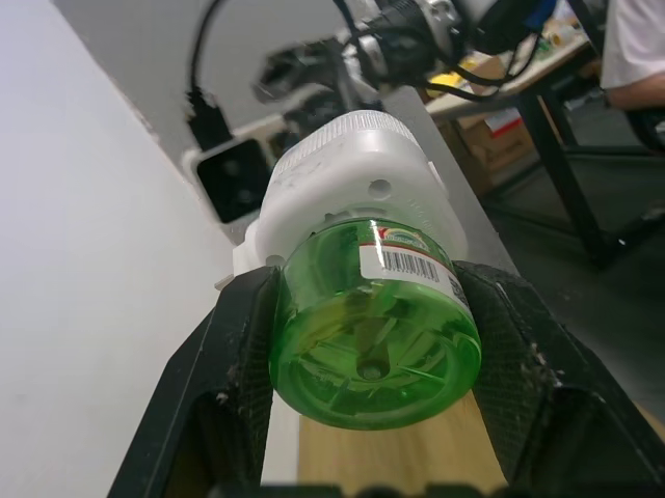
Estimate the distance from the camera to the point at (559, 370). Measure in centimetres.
about 6.0cm
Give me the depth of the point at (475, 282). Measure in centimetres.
about 8.5cm
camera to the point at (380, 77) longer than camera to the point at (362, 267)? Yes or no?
yes
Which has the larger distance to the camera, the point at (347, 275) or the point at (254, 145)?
the point at (254, 145)
